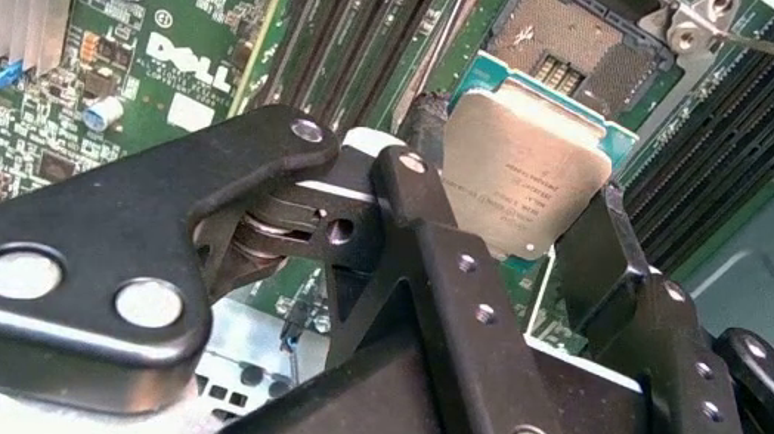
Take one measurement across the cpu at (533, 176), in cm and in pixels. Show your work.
Real span ≈ 4.2 cm
Endpoints: (444, 127), (586, 205)
Span in pixels = √((586 − 444)² + (205 − 127)²) = 162 px
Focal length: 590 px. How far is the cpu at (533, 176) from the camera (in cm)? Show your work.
Distance = focal length × real span ÷ span in pixels = 590 × 4.2 ÷ 162 = 15.3 cm
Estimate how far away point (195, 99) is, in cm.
18.7
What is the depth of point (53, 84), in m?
0.185
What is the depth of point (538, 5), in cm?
16.5
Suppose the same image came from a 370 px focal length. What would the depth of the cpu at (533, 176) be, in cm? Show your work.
Distance = focal length × real span ÷ span in pixels = 370 × 4.2 ÷ 162 = 9.6 cm
